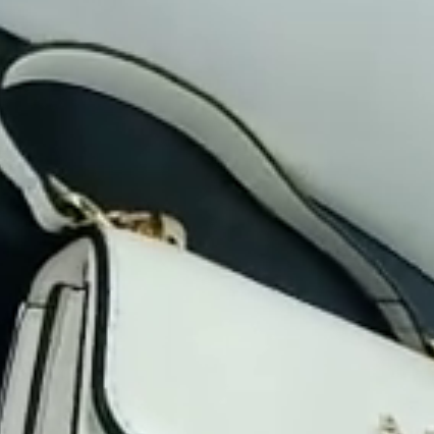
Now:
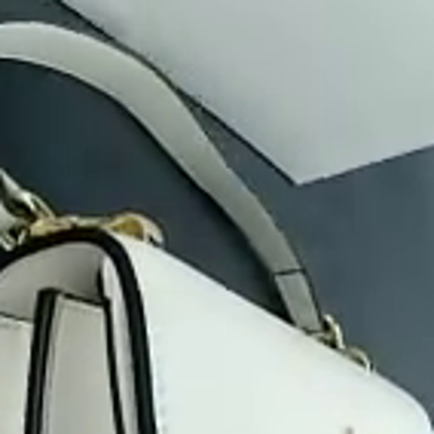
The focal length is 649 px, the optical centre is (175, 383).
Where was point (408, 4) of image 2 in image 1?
out of view
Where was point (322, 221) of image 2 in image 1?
out of view
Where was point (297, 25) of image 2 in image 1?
out of view
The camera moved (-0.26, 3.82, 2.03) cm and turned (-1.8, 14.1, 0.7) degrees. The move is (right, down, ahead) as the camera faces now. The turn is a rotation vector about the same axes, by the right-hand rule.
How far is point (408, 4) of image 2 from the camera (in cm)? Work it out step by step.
Same point in image 1: out of view, so can't triangulate
Depth by eye ≈ 18.8 cm
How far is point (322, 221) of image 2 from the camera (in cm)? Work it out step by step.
Same point in image 1: out of view, so can't triangulate
Depth by eye ≈ 34.0 cm
